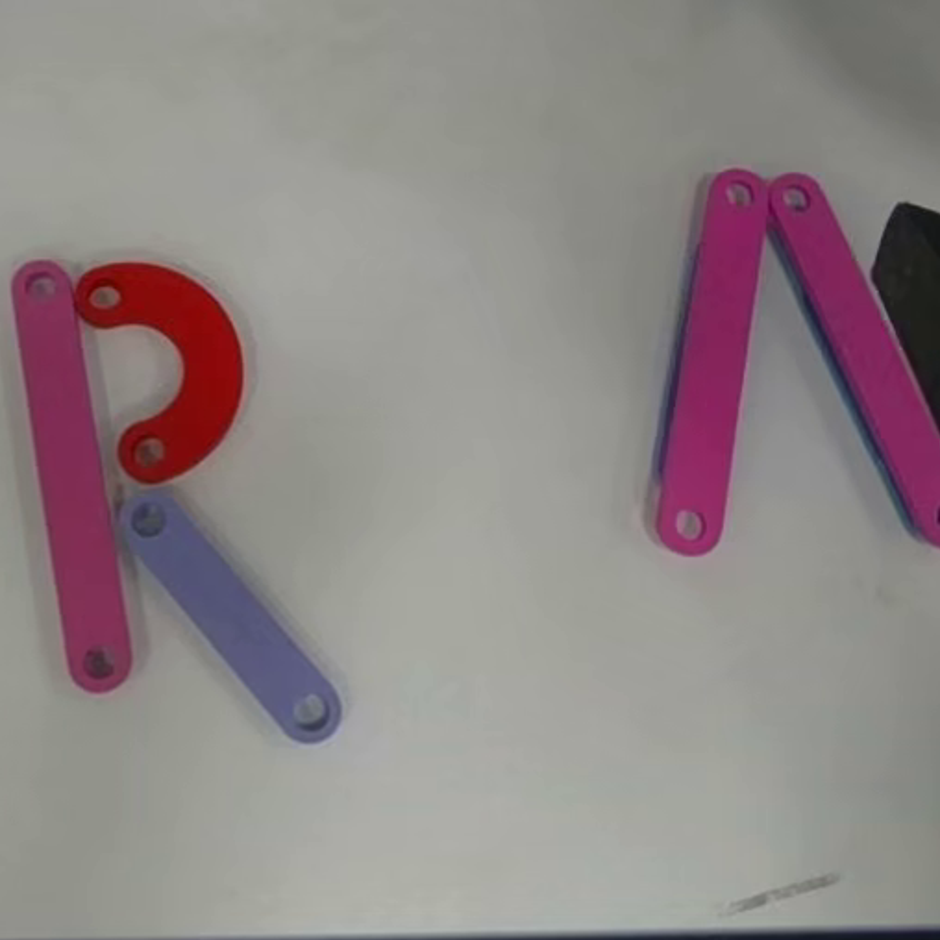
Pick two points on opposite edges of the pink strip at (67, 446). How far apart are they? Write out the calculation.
Physical size ~ 13.1 cm
Edges: (40, 261), (103, 691)
Apparent size = sqrt((103 - 40)**2 + (691 - 261)**2) = 435 px
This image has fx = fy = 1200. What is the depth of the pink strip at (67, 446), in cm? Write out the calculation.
Distance = focal length * physical size / apparent size = 1200 * 13.1 / 435 = 36.1 cm
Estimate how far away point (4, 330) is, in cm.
36.9
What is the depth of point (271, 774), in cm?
33.5
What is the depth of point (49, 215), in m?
0.385
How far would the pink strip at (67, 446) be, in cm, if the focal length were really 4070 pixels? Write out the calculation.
Distance = focal length * physical size / apparent size = 4070 * 13.1 / 435 = 122.6 cm
